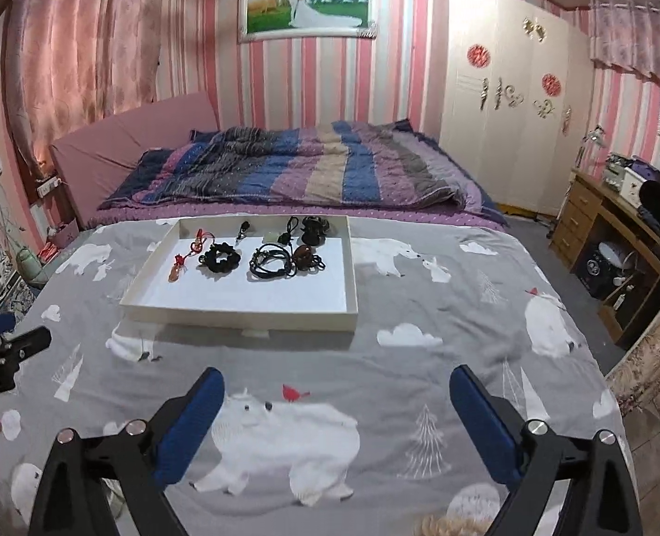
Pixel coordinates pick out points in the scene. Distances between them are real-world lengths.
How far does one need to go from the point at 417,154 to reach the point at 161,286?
1.78 metres

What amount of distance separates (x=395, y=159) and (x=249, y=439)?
64.86 inches

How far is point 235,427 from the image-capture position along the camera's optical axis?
0.24 metres

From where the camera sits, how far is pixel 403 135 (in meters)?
2.24

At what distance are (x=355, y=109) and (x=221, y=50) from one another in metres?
1.57

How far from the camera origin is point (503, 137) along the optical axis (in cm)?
199.5

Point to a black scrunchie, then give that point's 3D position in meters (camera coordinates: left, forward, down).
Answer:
(221, 260), at (0.167, 0.422, -0.013)

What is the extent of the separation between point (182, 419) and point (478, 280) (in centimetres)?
45.0

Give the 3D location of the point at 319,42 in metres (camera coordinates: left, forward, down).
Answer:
(0.112, 2.148, -2.188)

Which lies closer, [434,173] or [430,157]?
[434,173]

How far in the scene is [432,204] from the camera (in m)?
1.17

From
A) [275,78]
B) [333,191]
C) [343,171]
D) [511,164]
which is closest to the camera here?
[333,191]

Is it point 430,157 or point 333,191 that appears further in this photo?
point 430,157

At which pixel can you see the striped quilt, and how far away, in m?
(297,170), 1.419 m

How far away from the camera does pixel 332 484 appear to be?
20.1cm

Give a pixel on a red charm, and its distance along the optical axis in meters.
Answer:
[177,268], 0.428 meters

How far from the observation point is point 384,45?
2120mm

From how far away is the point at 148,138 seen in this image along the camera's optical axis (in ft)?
5.50

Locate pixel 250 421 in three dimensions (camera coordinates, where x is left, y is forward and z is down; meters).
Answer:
(0.080, 0.248, 0.151)

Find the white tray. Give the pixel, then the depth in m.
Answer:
(241,317), 0.326 m

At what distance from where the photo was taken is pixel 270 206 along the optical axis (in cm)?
120.7
